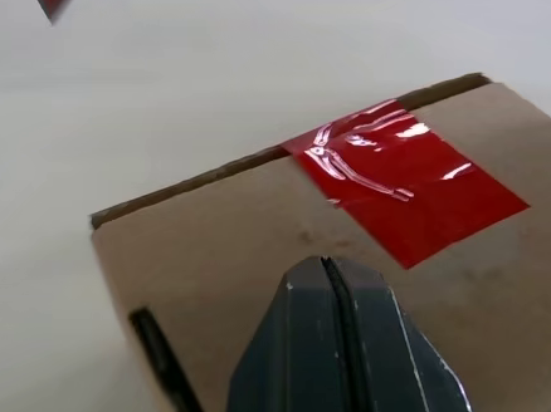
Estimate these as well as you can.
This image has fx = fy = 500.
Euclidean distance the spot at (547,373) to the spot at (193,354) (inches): 2.7
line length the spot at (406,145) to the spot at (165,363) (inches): 3.4
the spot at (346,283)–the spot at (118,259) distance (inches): 2.3
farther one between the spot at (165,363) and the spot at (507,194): spot at (507,194)
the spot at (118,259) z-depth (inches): 4.4
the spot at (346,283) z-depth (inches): 3.0
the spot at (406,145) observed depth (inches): 5.5
